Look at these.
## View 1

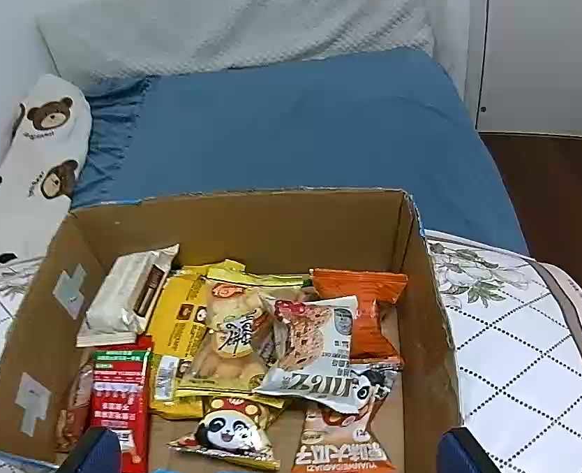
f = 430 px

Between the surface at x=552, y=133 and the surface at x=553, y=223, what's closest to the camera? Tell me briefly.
The surface at x=553, y=223, it seems.
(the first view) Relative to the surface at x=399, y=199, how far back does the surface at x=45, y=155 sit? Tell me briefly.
Approximately 0.808 meters.
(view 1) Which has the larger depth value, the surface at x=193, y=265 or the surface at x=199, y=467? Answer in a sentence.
The surface at x=193, y=265 is further.
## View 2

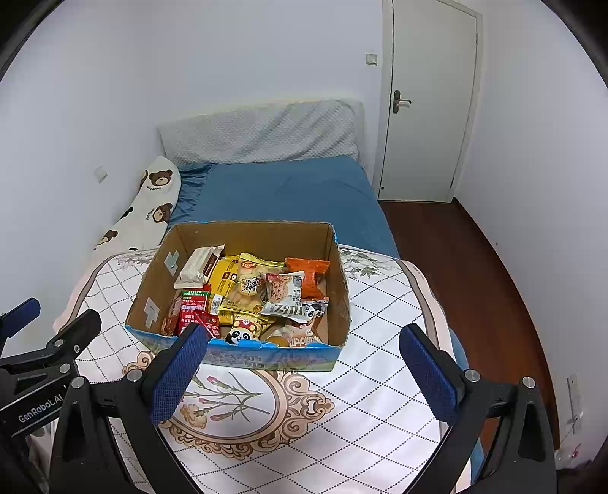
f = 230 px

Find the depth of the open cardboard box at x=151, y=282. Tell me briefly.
Around 0.365 meters.
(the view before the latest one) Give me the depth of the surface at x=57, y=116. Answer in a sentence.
The camera is 1.246 meters from the surface at x=57, y=116.
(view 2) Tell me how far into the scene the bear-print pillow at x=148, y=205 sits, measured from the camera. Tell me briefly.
Approximately 1.137 meters.
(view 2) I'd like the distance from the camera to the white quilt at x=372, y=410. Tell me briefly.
Somewhere near 0.306 meters.
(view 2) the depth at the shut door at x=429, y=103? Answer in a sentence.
It's 1.307 meters away.
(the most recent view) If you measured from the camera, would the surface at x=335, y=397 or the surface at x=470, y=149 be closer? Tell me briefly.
Looks like the surface at x=335, y=397.
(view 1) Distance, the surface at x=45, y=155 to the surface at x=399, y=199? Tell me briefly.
1.191 meters
